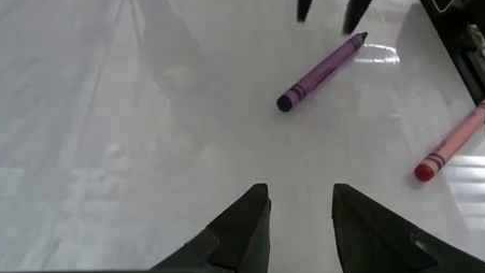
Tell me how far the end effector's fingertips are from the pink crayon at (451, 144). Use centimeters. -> about 11.4 centimeters
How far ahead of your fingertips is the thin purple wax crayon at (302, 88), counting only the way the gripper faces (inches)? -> about 3.4 inches
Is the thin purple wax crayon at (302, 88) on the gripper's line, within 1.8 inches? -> yes
